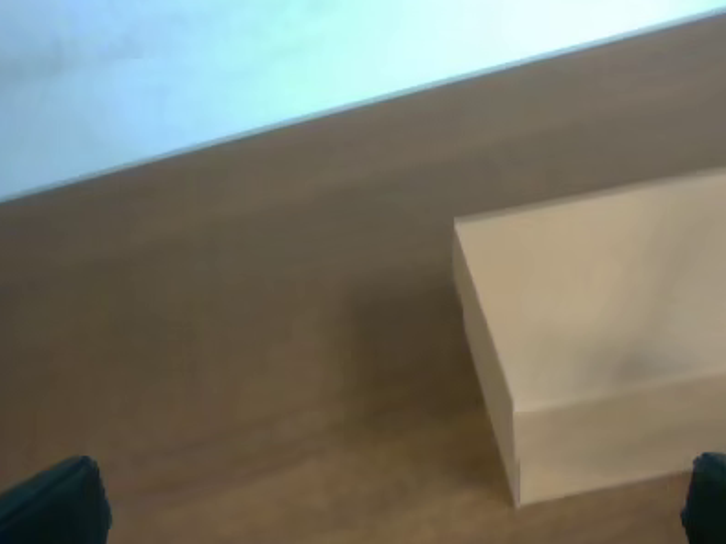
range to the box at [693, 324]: 27 centimeters
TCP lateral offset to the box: right: 13 centimeters
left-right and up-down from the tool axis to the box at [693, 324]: right: 13 centimeters, down: 7 centimeters
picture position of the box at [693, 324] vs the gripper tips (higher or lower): higher
